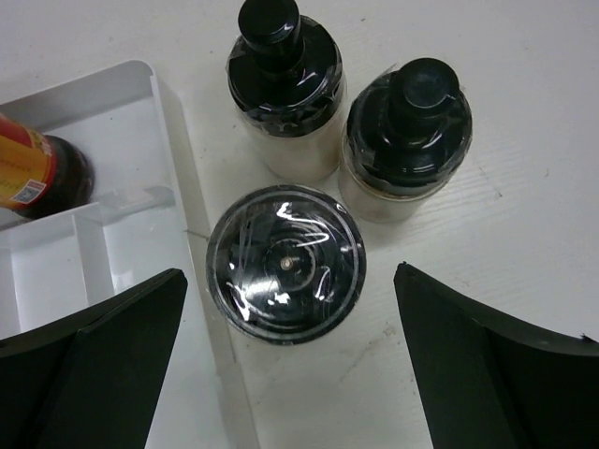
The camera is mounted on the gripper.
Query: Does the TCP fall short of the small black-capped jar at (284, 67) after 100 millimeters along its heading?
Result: No
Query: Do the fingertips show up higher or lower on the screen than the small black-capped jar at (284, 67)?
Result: Lower
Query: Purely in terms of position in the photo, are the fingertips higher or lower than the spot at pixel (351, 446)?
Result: Higher
